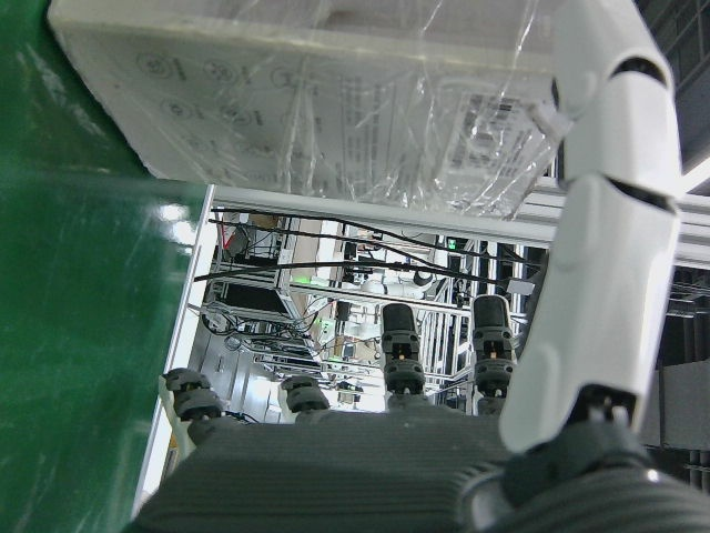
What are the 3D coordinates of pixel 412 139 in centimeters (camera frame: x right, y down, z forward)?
(1.9, -4.5, 17.6)

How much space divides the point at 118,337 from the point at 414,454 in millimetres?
174

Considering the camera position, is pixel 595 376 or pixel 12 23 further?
pixel 12 23

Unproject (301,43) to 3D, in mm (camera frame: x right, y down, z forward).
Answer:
(-15, -62, 142)

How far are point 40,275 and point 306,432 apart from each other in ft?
0.356

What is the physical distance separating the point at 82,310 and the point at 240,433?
4.63 inches

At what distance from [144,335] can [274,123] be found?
0.463ft

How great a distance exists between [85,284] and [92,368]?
39 millimetres

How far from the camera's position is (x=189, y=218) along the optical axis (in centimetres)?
30.4

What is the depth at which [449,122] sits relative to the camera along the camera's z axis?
6.44 inches

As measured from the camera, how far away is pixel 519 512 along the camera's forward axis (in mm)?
86

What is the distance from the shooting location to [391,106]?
0.159 metres

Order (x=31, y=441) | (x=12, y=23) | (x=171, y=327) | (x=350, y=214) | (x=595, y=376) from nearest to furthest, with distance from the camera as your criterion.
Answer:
(x=595, y=376)
(x=12, y=23)
(x=31, y=441)
(x=171, y=327)
(x=350, y=214)

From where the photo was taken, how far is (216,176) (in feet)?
0.738

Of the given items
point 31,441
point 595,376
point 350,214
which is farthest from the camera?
point 350,214

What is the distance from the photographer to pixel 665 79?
93mm

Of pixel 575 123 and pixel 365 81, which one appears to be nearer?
pixel 575 123

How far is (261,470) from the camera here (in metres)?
0.094

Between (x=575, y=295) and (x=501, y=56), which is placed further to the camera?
(x=501, y=56)

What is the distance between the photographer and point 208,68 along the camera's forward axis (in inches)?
6.06

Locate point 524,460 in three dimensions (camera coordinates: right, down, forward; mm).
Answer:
(30, 34, 91)

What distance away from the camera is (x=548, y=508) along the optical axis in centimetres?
8.3

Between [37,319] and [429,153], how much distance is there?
0.141 metres
